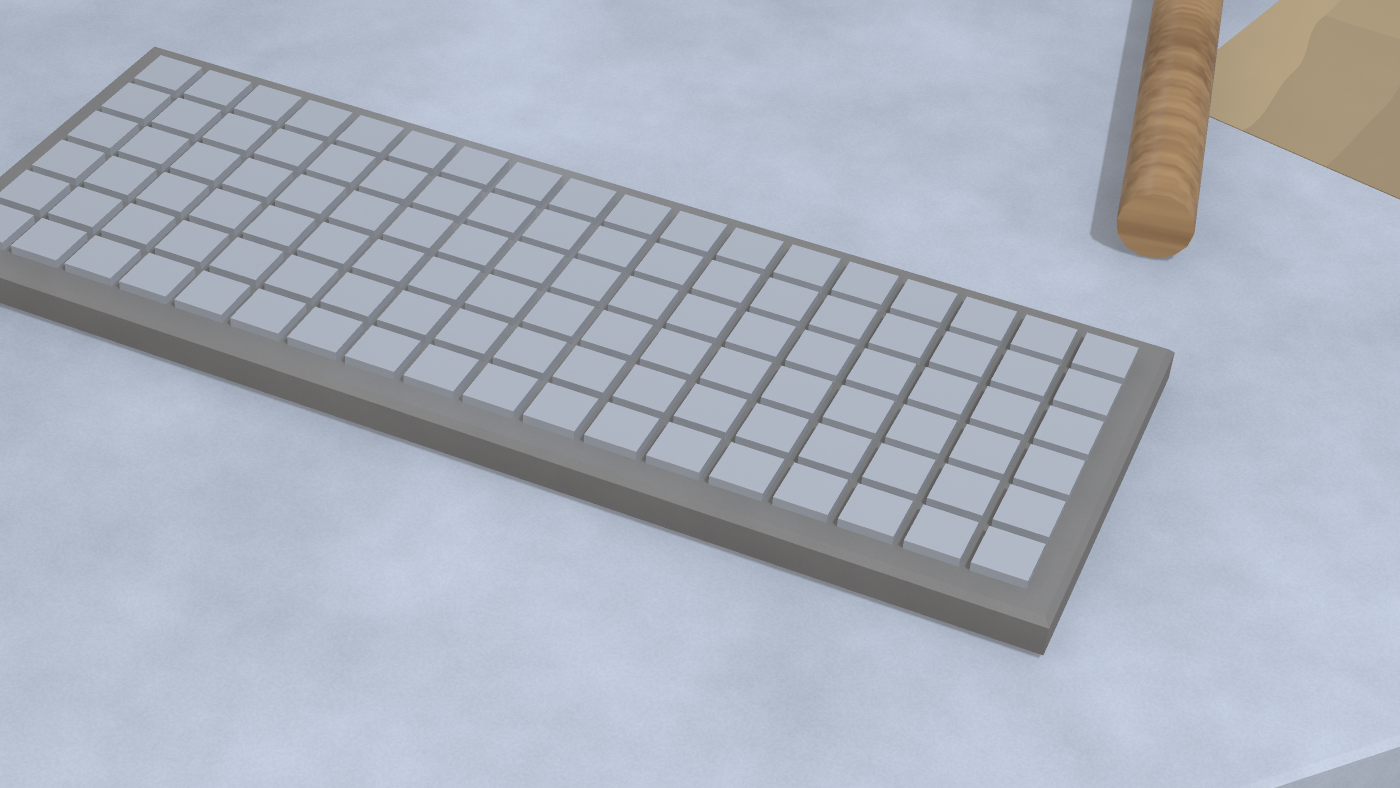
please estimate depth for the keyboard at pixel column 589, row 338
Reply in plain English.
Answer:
Relative to the camera, the keyboard at pixel column 589, row 338 sits at a depth of 28.2 inches.
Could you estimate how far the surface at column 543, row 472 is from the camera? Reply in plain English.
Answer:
The surface at column 543, row 472 has a depth from the camera of 27.0 inches.
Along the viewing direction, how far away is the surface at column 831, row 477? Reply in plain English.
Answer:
Measured from the camera, the surface at column 831, row 477 is 26.6 inches away.
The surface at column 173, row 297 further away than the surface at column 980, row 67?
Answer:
No
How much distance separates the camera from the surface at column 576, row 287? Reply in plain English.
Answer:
The surface at column 576, row 287 is at a depth of 29.0 inches.
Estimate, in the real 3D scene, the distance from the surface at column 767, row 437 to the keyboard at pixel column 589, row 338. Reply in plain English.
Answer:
The Euclidean distance from the surface at column 767, row 437 to the keyboard at pixel column 589, row 338 measures 2.6 inches.
